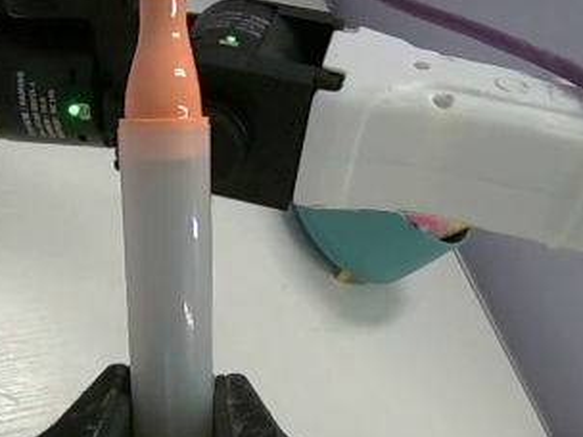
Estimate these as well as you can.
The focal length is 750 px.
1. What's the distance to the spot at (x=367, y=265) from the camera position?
About 25.2 in from the camera.
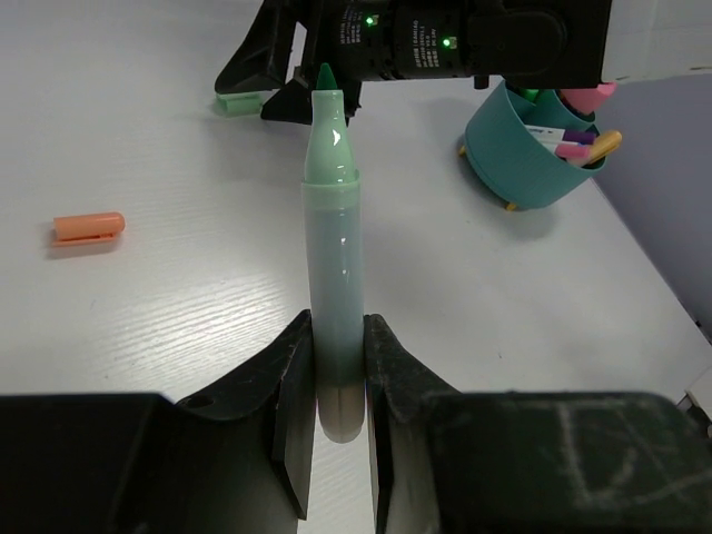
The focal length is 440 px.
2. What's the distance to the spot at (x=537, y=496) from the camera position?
About 1.2 in from the camera.
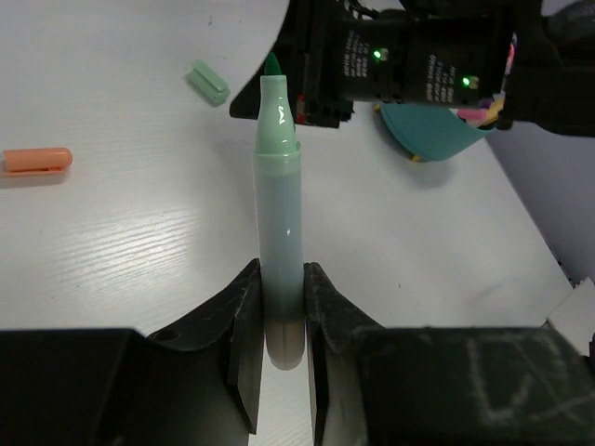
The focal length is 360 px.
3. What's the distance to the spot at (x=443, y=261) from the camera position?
About 17.9 in from the camera.
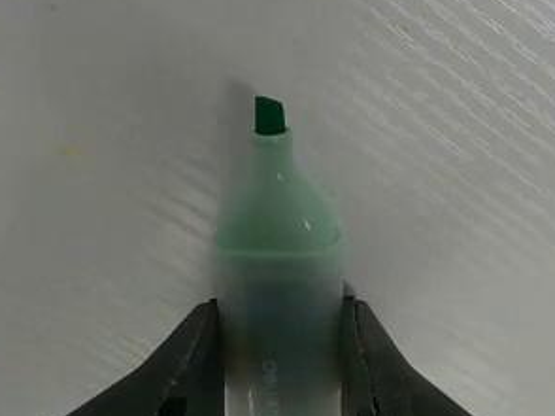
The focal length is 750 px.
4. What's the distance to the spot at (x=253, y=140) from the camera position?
About 5.4 in from the camera.
